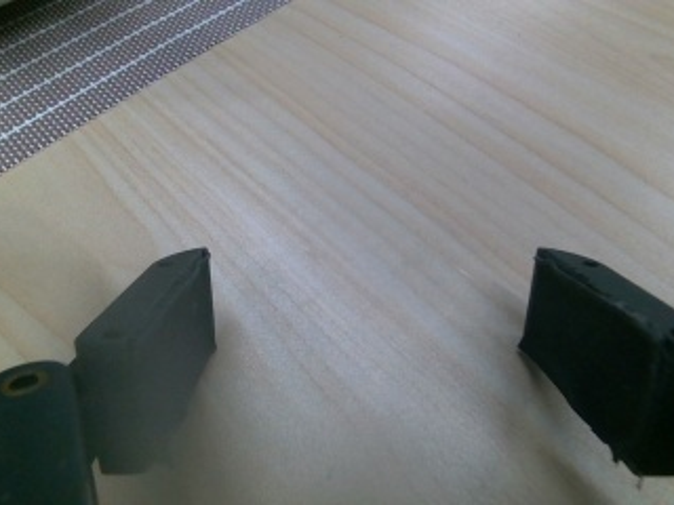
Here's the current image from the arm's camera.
Prompt: Range to the surface at (382, 182)? (in inches) Round it. Format: JSON
Response: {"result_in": 5}

Prompt: Distance from the surface at (428, 405) to the surface at (262, 76)? (in inches) Round it. Format: JSON
Response: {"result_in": 4}

Prompt: Could you figure out which of the surface at (262, 405) and the surface at (531, 116) is farther away? Format: JSON
Response: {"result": "surface at (531, 116)"}

Prompt: Figure out the depth difference between the surface at (489, 85) and the closer surface at (428, 405)
(in inches) Round it. Format: JSON
Response: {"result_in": 2}

Prompt: What's the as-the-crow-flies distance from the surface at (531, 116) to the surface at (413, 276)? (in inches) Round it. Format: JSON
Response: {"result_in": 3}

Prompt: Between the surface at (262, 76) and the surface at (413, 276), which is nearer the lens? Format: JSON
Response: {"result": "surface at (413, 276)"}

